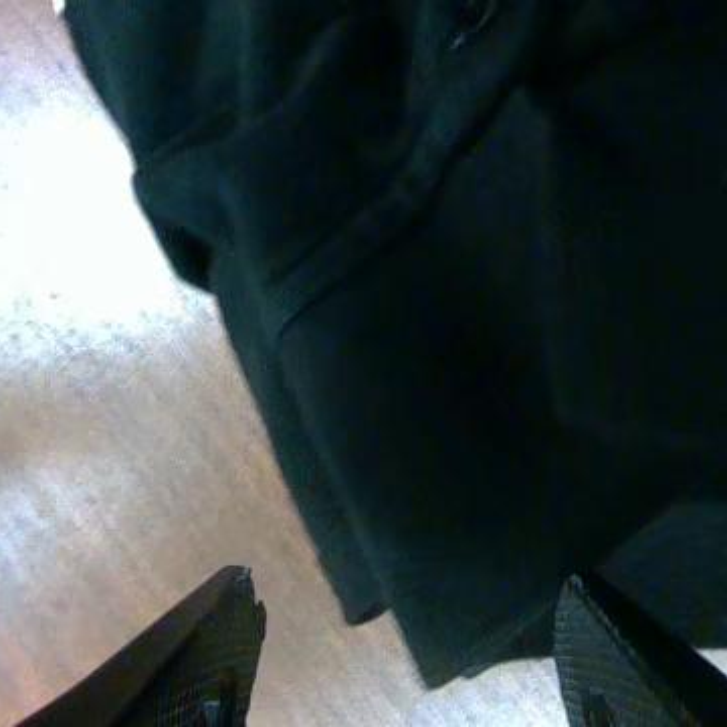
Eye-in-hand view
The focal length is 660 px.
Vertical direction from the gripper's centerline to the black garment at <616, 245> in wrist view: up
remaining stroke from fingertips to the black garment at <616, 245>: 0.4 in
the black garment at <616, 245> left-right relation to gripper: right
